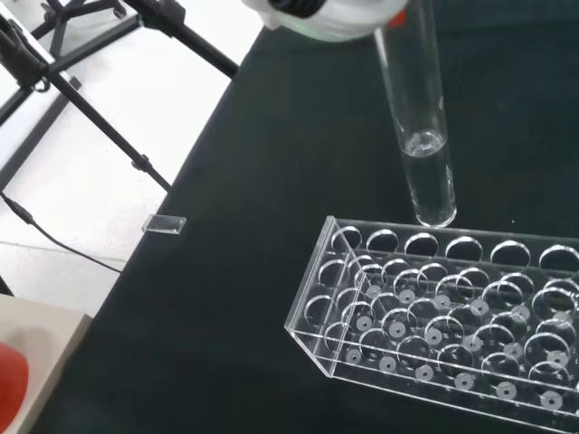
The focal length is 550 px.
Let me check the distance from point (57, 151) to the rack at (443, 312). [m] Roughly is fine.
1.90 m
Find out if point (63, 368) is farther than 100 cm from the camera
no
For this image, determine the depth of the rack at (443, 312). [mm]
362 mm
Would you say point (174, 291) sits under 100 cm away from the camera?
yes
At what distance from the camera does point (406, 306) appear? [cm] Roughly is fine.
37 cm
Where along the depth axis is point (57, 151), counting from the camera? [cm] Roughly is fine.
198 cm
